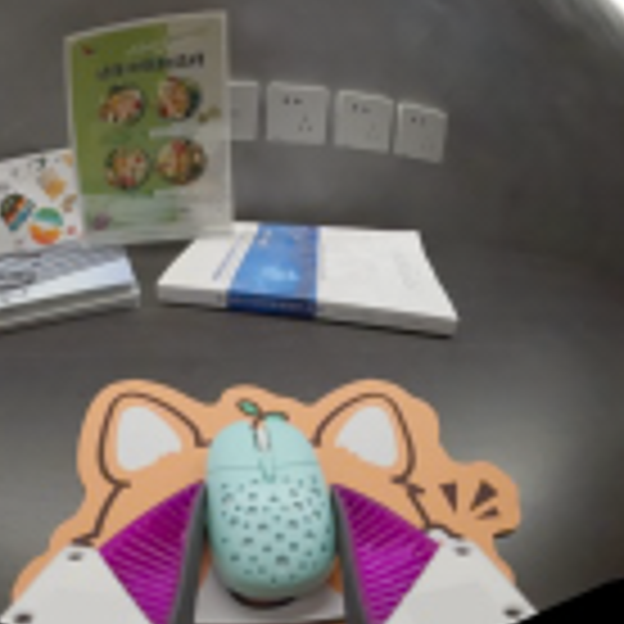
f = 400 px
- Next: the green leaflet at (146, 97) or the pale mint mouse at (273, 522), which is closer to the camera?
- The pale mint mouse
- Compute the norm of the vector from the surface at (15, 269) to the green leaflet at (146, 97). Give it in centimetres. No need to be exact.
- 27 centimetres
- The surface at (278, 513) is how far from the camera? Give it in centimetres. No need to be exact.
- 14 centimetres
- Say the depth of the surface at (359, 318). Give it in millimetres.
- 377 millimetres
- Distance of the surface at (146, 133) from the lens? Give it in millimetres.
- 429 millimetres
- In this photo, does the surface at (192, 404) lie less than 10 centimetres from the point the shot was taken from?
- No
